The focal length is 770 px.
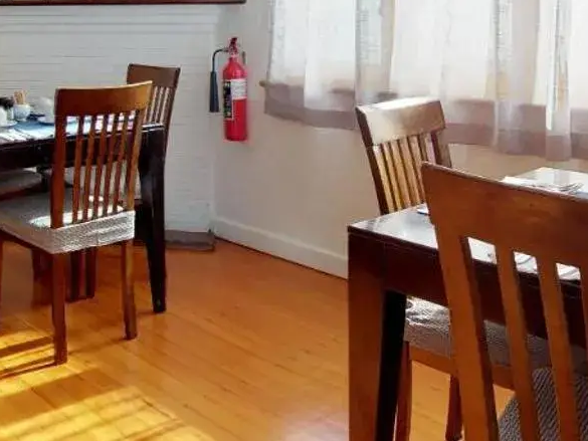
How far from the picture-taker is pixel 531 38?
9.52 feet

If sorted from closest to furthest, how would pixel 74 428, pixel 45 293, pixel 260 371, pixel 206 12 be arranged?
1. pixel 74 428
2. pixel 260 371
3. pixel 45 293
4. pixel 206 12

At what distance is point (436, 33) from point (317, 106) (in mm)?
613

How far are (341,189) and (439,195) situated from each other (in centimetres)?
248

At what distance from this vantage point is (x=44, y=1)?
3695 mm

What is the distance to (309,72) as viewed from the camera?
139 inches

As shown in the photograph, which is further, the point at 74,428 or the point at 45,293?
the point at 45,293

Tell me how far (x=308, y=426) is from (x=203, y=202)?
199 centimetres

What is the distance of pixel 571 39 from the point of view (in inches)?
111

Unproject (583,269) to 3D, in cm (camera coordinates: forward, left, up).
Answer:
(108, -32, -5)

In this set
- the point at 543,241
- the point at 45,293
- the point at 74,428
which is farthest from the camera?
the point at 45,293

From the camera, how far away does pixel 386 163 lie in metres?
1.96

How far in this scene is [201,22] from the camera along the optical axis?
3878 mm

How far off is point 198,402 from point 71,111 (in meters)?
0.96

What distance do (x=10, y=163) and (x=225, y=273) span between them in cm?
135

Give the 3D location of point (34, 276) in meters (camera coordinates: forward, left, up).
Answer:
(3.32, 1.14, -0.26)

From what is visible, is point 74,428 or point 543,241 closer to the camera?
point 543,241

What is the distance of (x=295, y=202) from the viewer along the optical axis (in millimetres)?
3850

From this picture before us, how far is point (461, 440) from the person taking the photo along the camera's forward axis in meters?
2.40

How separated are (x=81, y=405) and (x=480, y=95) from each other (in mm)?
1823

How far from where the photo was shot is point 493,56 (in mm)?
3028

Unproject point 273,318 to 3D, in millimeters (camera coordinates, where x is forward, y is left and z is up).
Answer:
(3147, 108, -362)

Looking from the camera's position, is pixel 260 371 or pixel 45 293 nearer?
pixel 260 371
